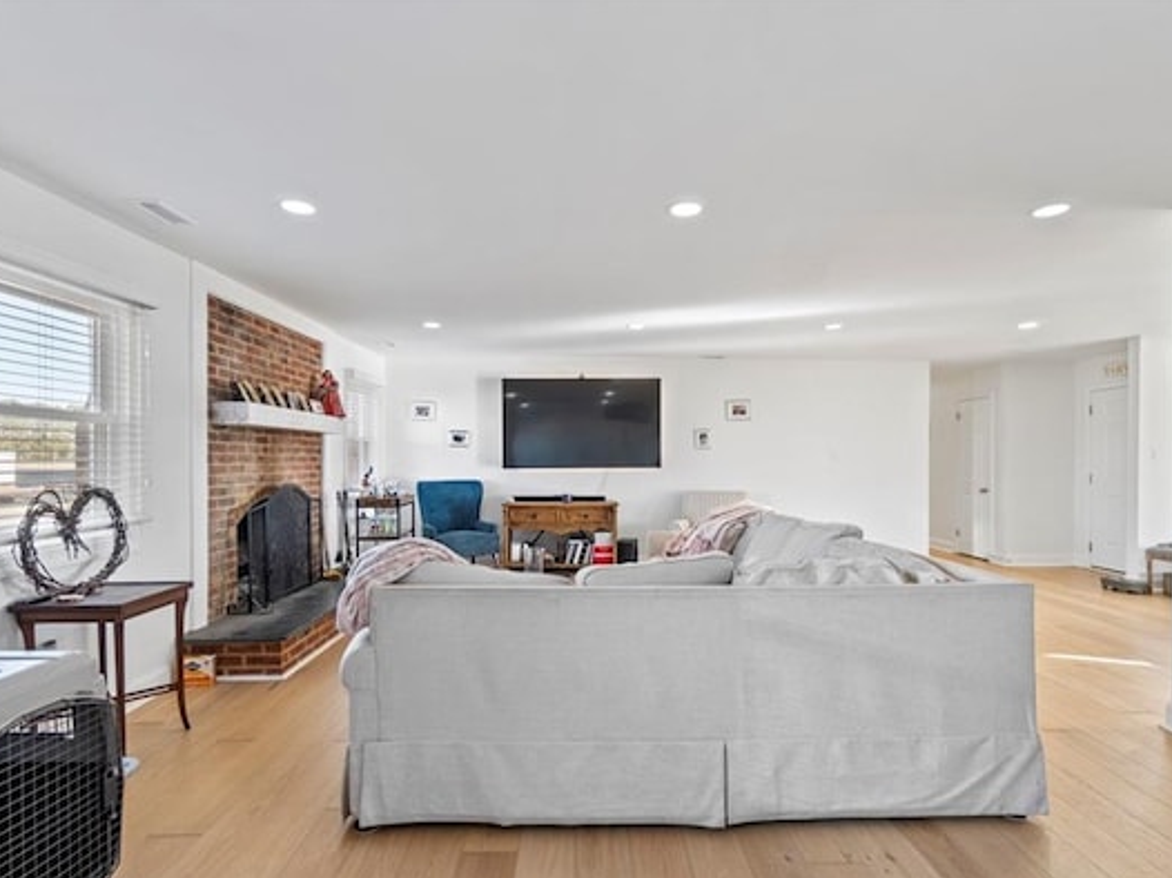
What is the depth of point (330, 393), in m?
5.363
